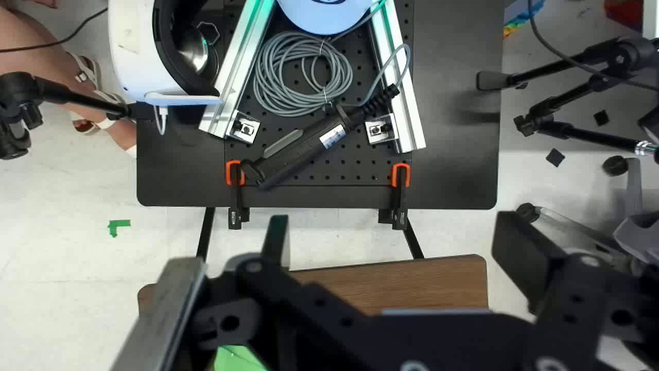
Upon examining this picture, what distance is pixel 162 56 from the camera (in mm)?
465

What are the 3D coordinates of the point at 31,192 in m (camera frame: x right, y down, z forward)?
(-1.016, 0.018, 1.283)

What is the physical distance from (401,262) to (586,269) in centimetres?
60.4

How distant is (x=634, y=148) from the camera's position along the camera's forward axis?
48.8 cm

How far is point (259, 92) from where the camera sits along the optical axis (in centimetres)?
63.9

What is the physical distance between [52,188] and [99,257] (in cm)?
28.2

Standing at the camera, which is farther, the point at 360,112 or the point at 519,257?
the point at 360,112

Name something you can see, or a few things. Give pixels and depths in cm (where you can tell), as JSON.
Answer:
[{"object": "cloth", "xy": [234, 359]}, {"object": "black bench", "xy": [448, 170], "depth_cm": 67.5}]

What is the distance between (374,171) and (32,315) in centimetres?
136.2

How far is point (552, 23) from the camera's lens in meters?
1.413

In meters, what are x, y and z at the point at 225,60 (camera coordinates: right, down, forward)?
(-0.169, -0.203, 0.605)

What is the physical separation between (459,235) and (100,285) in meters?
1.317

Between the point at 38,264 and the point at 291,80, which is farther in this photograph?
the point at 38,264

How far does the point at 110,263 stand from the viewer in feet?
4.341

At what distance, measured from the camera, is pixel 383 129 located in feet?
2.124

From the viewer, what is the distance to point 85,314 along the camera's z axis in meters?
1.324

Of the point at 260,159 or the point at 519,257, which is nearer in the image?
the point at 519,257

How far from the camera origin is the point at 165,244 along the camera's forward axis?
1343 millimetres
